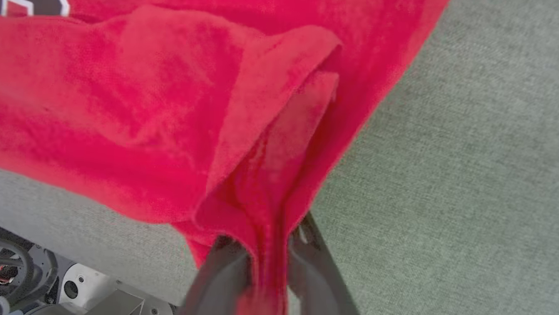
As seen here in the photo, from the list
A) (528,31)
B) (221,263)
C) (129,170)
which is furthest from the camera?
(129,170)

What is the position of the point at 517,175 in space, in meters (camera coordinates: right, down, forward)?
(0.086, 0.007, 0.114)

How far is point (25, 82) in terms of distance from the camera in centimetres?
12.4

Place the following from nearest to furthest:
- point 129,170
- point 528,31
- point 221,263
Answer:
point 221,263
point 528,31
point 129,170

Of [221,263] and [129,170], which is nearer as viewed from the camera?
[221,263]

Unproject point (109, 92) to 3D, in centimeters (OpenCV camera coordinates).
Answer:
(-6.9, -2.6, 12.2)

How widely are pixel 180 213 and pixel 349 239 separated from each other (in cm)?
6.9

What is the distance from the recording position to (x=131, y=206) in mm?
128

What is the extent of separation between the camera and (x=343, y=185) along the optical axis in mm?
124

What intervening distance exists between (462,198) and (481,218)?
0.01 meters

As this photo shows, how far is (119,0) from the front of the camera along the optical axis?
0.380 feet

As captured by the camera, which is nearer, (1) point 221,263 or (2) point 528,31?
(1) point 221,263

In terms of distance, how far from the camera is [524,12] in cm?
10.2

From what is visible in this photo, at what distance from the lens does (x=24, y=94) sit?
12.6 cm

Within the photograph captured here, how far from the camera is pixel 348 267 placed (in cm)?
13.3

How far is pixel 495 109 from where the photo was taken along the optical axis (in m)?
0.11

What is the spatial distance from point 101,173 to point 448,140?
0.14 m

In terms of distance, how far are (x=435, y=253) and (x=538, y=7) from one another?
0.309 feet

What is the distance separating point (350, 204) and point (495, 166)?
5.4cm

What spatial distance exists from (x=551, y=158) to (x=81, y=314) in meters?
0.45

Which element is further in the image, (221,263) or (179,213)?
(179,213)

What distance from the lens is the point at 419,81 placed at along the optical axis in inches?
4.40

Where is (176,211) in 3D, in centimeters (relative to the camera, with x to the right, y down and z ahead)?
(-4.1, 2.2, 12.2)
